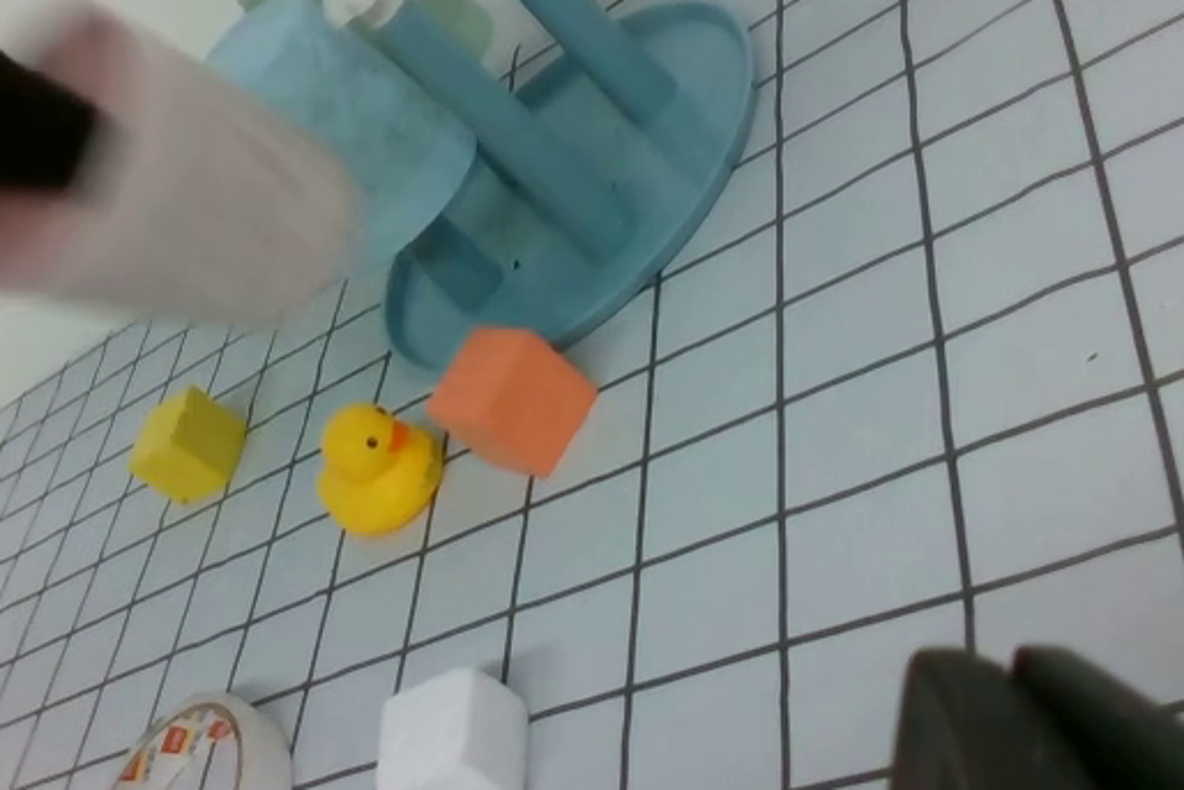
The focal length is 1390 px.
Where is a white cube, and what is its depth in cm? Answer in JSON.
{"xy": [454, 733], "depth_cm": 38.6}
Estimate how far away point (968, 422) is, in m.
0.363
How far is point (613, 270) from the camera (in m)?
0.517
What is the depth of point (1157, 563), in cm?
30.3
